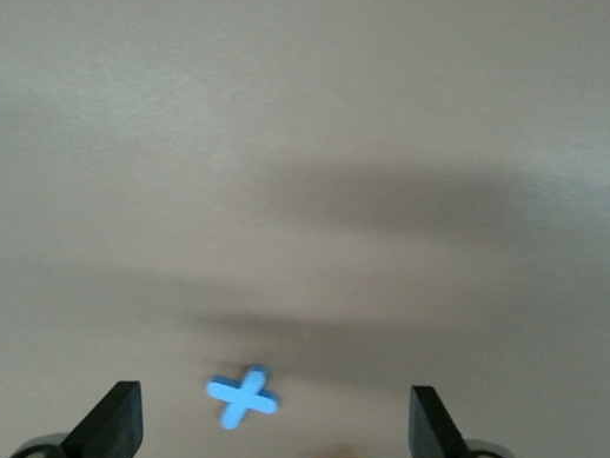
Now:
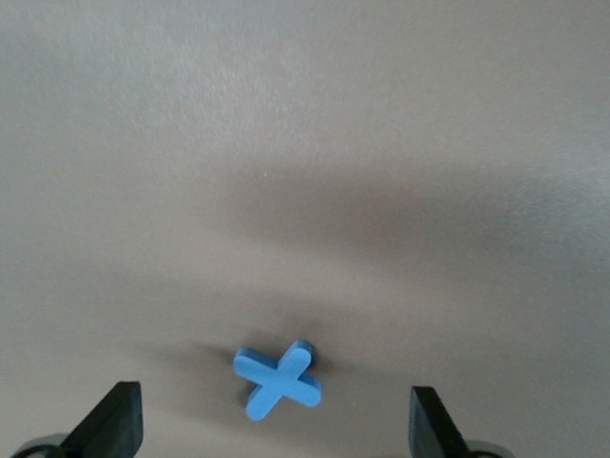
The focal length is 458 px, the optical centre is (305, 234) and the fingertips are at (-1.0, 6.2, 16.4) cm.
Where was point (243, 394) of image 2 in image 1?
[217, 412]
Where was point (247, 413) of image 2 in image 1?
[222, 424]
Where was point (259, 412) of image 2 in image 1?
[231, 422]
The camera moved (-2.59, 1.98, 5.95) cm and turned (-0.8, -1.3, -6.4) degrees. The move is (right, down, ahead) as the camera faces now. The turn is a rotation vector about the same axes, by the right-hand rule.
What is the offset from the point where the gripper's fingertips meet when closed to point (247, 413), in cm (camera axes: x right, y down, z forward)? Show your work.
Same point in image 1: (222, 424)
Lens distortion: small
Without the rotation = (222, 424) rotated by (0.8, 1.3, 6.4) degrees = (213, 406)
Parallax in x = 213 - 247 = -34 px
Pixels from centre = 213 - 305 = -92 px
Depth = (focal length · move right - pixels from centre · move ahead) / parallax = (458 · (-2.59) - (-92) · 5.95) / (-34) = (-1186.22 - (-547.4)) / (-34) = -638.82 / (-34) = 18.8 cm
Right of the camera = (x - centre x) · depth / focal length = (247 - 305) · 18.8 / 458 = -2.4 cm
Down from the camera = (y - centre y) · depth / focal length = (413 - 234) · 18.8 / 458 = 7.3 cm
Offset = (right, down, depth) - fingertips = (-2.4, 7.3, 18.8) - (-1.0, 6.2, 16.4) = (-1.4, 1.1, 2.4) cm
Is that point where the fingertips would close? no
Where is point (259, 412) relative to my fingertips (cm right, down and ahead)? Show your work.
Same point in image 1: (231, 422)
Lens distortion: small
Without the rotation = (231, 422) rotated by (0.8, 1.3, 6.4) degrees = (222, 405)
Parallax in x = 222 - 259 = -37 px
Pixels from centre = 222 - 305 = -83 px
Depth = (focal length · move right - pixels from centre · move ahead) / parallax = (458 · (-2.59) - (-83) · 5.95) / (-37) = (-1186.22 - (-493.85)) / (-37) = -692.37 / (-37) = 18.7 cm
Right of the camera = (x - centre x) · depth / focal length = (259 - 305) · 18.7 / 458 = -1.9 cm
Down from the camera = (y - centre y) · depth / focal length = (412 - 234) · 18.7 / 458 = 7.3 cm
Offset = (right, down, depth) - fingertips = (-1.9, 7.3, 18.7) - (-1.0, 6.2, 16.4) = (-0.9, 1.1, 2.3) cm
Is that point where the fingertips would close? no
